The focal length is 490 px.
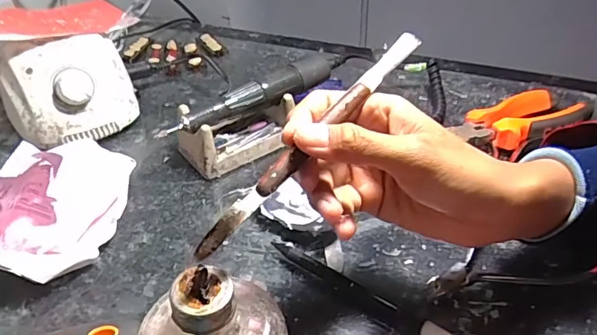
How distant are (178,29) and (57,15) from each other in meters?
0.207

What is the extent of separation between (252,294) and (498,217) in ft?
0.438

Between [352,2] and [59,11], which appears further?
[352,2]

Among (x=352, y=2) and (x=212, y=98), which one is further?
(x=352, y=2)

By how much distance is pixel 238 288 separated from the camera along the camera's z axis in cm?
25.6

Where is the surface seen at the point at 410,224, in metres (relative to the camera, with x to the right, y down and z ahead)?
(0.064, 0.033, 0.278)

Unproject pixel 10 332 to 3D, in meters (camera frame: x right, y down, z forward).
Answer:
(-0.175, 0.100, 0.295)

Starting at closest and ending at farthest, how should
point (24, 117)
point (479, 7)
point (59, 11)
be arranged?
point (24, 117) → point (59, 11) → point (479, 7)

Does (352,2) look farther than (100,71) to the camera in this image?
Yes

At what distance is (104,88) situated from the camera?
43.6 centimetres

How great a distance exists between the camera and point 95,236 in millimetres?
346

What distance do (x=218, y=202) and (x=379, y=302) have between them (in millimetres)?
151

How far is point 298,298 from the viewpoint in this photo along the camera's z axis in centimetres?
30.8

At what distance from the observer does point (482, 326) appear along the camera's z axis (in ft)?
0.943

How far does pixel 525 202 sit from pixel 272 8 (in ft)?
2.924

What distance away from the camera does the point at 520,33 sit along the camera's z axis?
0.931m

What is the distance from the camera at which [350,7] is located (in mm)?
1029

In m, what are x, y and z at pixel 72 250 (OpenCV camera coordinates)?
(-0.155, 0.057, 0.334)

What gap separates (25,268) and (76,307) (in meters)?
0.039

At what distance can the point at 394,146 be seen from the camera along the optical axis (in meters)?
0.231

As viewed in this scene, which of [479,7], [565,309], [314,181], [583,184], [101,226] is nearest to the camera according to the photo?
[314,181]

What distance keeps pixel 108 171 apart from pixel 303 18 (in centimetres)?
77.8

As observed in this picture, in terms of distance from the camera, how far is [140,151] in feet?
1.434
